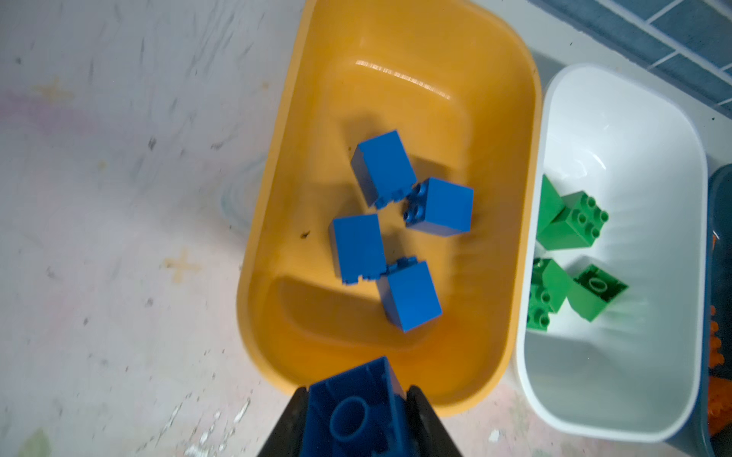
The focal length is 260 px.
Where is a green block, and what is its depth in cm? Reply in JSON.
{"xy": [596, 289], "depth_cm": 22.9}
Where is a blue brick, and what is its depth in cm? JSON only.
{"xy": [357, 245], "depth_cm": 17.3}
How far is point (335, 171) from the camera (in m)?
0.207
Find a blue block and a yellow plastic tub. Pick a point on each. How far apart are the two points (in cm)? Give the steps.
Blue block: at (379, 162), depth ≈ 18.1 cm
Yellow plastic tub: at (425, 69), depth ≈ 21.3 cm
Difference across the image ≈ 9.2 cm
Depth difference = 21.3 - 18.1 = 3.2 cm
Straight-line distance = √(difference across the image² + depth difference²) = √(9.2² + 3.2²) = 9.7 cm
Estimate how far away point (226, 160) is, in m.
0.194
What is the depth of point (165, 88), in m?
0.189
